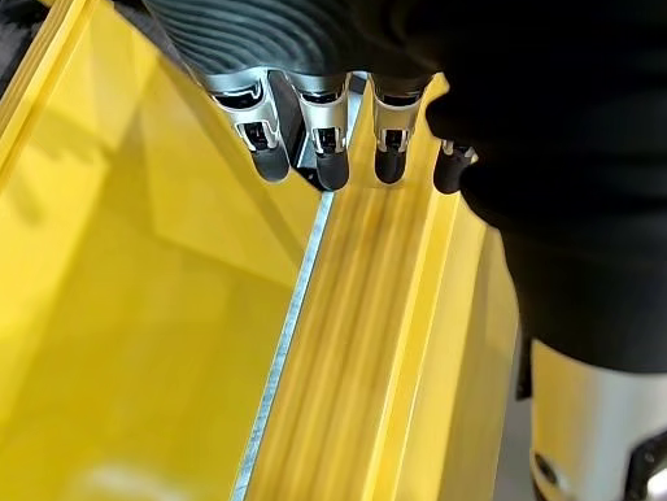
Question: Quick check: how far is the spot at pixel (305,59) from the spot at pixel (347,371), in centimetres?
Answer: 10.9 centimetres.

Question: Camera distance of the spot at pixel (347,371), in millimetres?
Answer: 153 millimetres.

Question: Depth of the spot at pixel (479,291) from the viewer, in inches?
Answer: 7.3 inches.

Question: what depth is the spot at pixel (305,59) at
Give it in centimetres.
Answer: 8.8 centimetres.

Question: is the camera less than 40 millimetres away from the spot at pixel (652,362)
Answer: No.

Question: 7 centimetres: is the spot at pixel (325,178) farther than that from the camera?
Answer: Yes.

